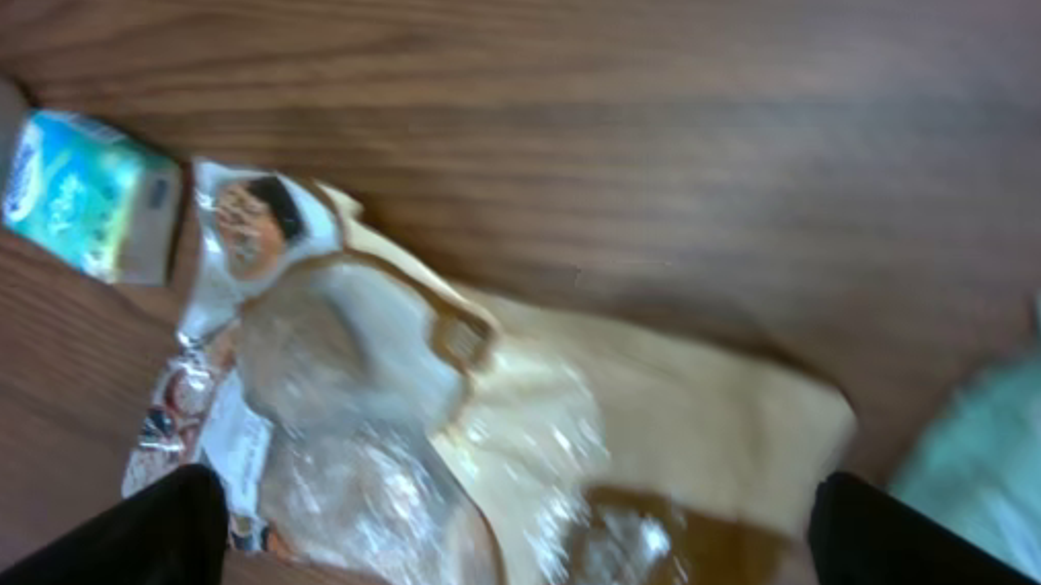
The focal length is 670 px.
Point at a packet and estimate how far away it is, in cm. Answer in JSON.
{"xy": [551, 464], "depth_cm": 18.8}
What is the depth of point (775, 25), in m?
0.185
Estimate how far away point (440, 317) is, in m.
0.206
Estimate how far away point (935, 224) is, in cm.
17.3
